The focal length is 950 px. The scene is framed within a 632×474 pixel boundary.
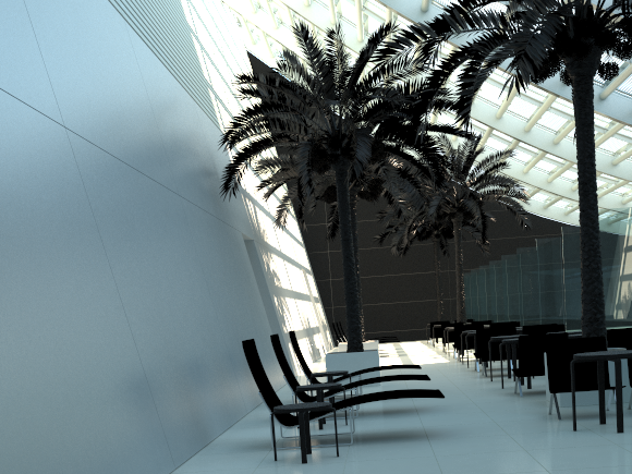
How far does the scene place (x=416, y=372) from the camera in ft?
67.7

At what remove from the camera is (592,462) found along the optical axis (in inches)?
295

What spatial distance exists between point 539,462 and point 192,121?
11.9m

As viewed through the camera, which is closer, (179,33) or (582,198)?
(582,198)

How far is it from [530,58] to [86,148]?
191 inches

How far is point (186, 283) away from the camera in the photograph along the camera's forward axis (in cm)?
1244

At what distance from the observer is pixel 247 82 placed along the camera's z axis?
1883cm

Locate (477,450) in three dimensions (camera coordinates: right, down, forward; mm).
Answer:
(1502, 1953, 8592)

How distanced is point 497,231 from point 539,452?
3499 cm

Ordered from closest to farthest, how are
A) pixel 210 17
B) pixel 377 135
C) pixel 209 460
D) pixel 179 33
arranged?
pixel 209 460 < pixel 377 135 < pixel 179 33 < pixel 210 17

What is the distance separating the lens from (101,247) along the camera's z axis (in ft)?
29.3

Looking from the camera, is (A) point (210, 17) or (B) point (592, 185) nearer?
(B) point (592, 185)

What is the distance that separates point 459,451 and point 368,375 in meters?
8.91

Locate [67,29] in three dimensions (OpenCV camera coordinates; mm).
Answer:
(-2556, -2065, 10530)

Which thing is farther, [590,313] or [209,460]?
[590,313]

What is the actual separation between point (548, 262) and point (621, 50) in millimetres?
8601

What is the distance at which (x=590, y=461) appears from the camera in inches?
297

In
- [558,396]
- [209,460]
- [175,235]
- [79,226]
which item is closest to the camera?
[79,226]

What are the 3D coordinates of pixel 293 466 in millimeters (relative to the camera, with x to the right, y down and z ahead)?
(-209, 2063, 8429)

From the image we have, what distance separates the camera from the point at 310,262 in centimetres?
4301

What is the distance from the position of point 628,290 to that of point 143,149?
7.44m

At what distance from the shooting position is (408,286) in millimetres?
42654

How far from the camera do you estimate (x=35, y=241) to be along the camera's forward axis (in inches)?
282
